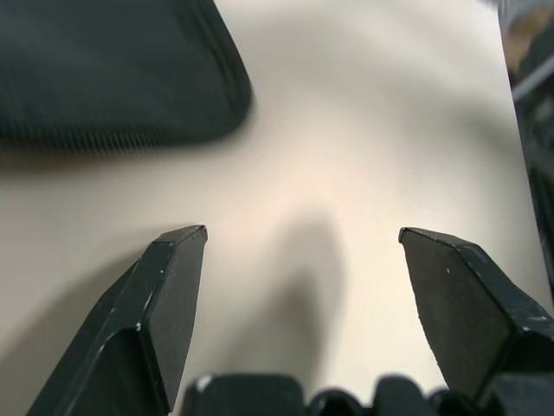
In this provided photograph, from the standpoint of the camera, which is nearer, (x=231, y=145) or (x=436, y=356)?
(x=436, y=356)

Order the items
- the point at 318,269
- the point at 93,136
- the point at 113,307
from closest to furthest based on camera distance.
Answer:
the point at 113,307 < the point at 93,136 < the point at 318,269

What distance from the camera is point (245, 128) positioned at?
0.473 feet

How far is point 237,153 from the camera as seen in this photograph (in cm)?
13.4

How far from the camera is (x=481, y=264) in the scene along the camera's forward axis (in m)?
0.070

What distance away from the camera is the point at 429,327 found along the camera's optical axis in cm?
8.5

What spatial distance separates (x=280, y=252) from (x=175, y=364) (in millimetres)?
55

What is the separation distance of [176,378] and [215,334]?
24 millimetres

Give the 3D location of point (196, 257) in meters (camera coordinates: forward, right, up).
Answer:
(0.093, -0.022, -0.013)

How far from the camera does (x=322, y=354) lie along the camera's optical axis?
0.107 meters

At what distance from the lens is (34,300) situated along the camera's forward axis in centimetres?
8.1

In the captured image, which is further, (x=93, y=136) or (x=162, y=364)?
(x=93, y=136)

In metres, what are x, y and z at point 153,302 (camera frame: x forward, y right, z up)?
(0.063, -0.023, -0.017)

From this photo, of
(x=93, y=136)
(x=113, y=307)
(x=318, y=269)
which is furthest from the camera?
(x=318, y=269)

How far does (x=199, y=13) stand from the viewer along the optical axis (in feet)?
0.525

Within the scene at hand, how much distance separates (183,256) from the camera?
0.080m

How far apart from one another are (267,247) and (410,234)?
4.6cm

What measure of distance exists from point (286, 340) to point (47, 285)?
0.066 meters

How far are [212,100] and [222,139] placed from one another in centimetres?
1.6

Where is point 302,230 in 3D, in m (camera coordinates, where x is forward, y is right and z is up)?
(0.127, 0.010, -0.007)

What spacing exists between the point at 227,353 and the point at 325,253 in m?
0.050

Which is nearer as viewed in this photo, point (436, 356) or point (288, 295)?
point (436, 356)

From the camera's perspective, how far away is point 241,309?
0.102 metres
